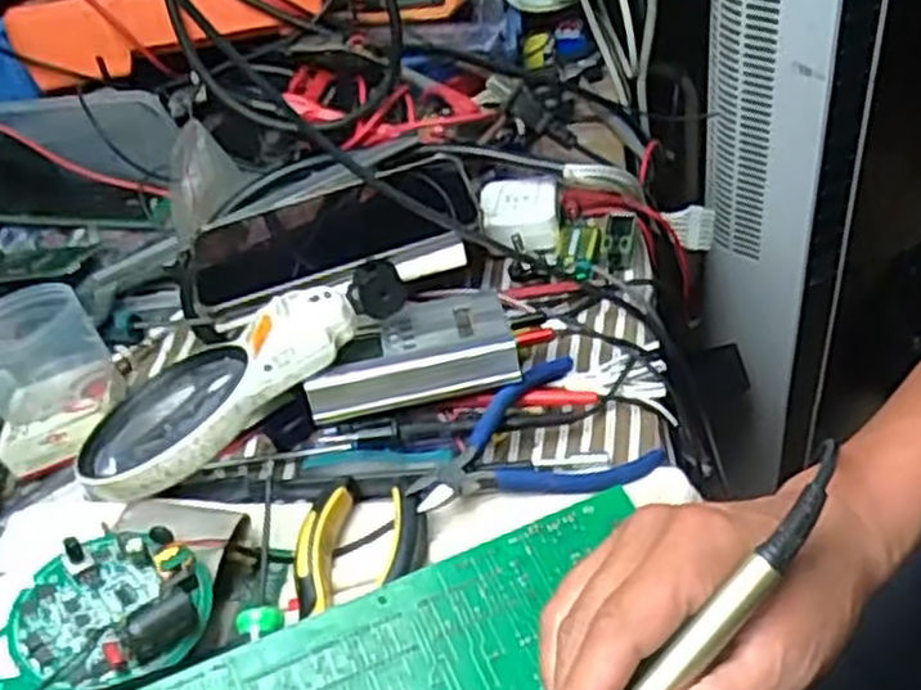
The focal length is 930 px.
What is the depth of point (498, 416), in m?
0.431
